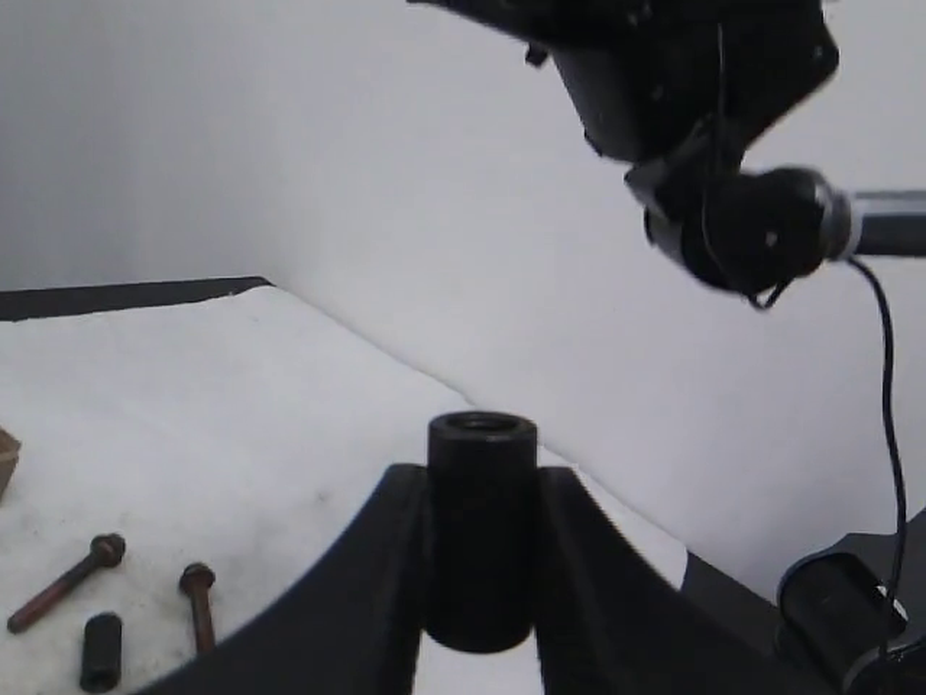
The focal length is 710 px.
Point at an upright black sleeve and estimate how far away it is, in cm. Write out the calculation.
Pixel: (478, 569)
Endpoints: (482, 653), (484, 412)
Size in pixels = √((484 − 482)² + (653 − 412)²) = 241 px
True size ≈ 3.5 cm
Distance from the camera = focal length × true size / size in pixels = 710 × 3.5 / 241 = 10.3 cm
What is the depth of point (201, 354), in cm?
69.1
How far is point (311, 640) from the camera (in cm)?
6.8
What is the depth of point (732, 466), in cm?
73.3
